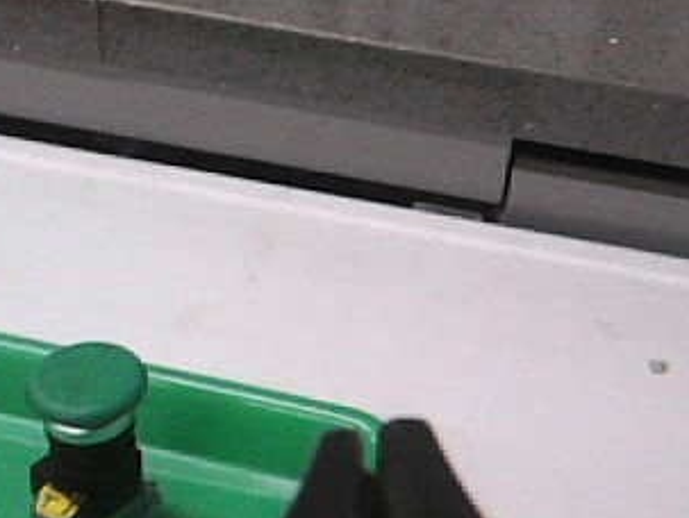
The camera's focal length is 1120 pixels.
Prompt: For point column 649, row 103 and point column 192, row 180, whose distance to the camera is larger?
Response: point column 192, row 180

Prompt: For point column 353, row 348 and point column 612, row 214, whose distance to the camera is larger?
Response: point column 612, row 214

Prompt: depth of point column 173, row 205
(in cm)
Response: 60.2

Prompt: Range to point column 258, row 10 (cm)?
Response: 57.9

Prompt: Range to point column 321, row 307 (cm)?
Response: 54.0

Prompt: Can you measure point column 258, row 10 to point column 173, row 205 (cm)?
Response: 11.4

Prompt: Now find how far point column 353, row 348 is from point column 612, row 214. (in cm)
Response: 17.4

